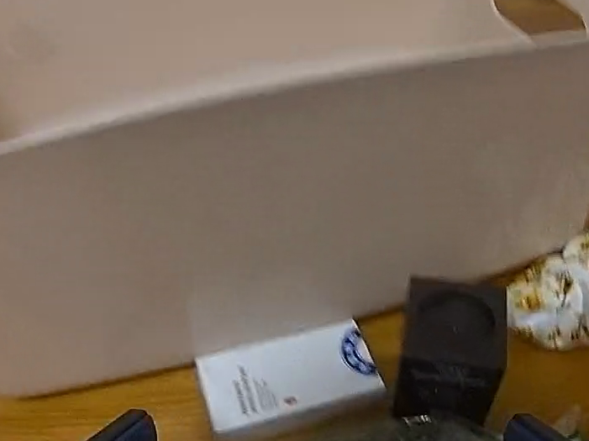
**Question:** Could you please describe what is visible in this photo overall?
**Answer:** A large beige bin with a smooth side fills most of the view. In front of it lie a flat white carton with a round blue emblem and a black block-like object, with a white, patterned item at the right edge. Dark gripper tips and part of a blurry, shiny item appear along the bottom.

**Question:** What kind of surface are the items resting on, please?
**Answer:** A brown, wood-look surface

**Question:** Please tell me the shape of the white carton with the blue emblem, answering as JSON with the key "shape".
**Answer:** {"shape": "flat rectangular box"}

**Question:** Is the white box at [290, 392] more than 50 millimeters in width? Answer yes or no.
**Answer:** No.

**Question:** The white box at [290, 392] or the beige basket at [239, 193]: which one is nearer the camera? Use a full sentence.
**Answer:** Between the white box at [290, 392] and the beige basket at [239, 193], the one more in the foreground is the beige basket.

